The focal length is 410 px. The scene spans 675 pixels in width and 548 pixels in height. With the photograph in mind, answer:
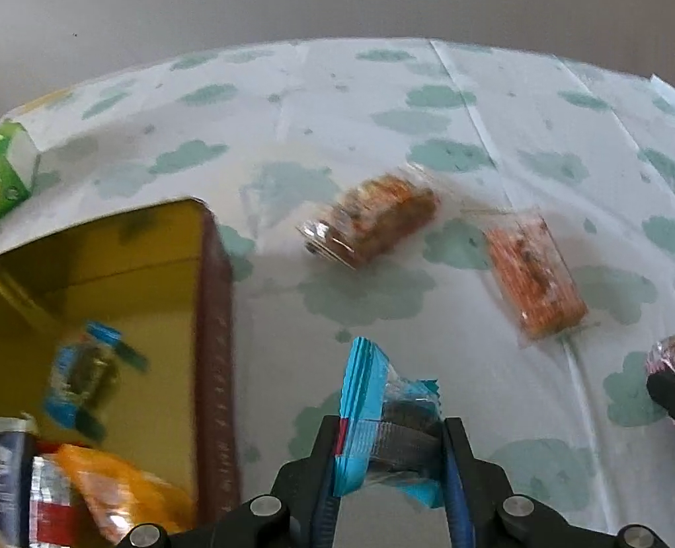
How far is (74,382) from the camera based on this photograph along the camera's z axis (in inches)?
7.00

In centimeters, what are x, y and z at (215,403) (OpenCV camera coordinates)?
(-5.1, 5.2, 15.7)

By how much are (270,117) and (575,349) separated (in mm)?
304

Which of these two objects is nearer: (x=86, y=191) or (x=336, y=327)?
(x=336, y=327)

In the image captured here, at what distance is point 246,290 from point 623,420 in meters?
0.220

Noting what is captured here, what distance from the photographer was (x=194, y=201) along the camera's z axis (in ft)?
0.664

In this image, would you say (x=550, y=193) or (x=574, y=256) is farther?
(x=550, y=193)

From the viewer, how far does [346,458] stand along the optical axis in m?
0.089

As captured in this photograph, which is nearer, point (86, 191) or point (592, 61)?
point (86, 191)

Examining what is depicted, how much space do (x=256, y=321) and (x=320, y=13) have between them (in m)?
1.070

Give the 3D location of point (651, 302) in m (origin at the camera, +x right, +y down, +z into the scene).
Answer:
(0.202, 0.013, 0.206)

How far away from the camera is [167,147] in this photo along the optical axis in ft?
1.083

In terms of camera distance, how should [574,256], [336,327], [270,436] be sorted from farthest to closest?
[574,256]
[336,327]
[270,436]

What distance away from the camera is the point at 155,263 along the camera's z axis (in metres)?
0.237

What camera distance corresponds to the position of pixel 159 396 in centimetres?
19.0

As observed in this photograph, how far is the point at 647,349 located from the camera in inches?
7.32

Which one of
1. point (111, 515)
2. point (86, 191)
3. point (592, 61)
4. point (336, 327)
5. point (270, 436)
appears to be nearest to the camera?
point (111, 515)

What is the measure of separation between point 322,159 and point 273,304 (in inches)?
5.12

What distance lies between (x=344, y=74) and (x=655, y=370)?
0.384 metres

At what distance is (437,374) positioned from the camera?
18.9 cm

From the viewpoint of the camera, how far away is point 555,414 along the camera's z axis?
0.170 metres

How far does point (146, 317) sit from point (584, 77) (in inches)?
21.78

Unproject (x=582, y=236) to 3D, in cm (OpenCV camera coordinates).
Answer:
(16.5, -3.1, 24.2)
